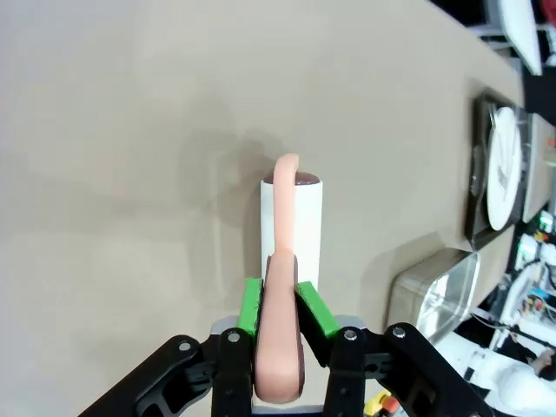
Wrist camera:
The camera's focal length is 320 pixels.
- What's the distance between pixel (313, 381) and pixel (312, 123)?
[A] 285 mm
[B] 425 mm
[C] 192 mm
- [A]
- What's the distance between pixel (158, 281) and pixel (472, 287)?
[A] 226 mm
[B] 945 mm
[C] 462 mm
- [C]
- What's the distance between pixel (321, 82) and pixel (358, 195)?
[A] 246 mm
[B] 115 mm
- [B]
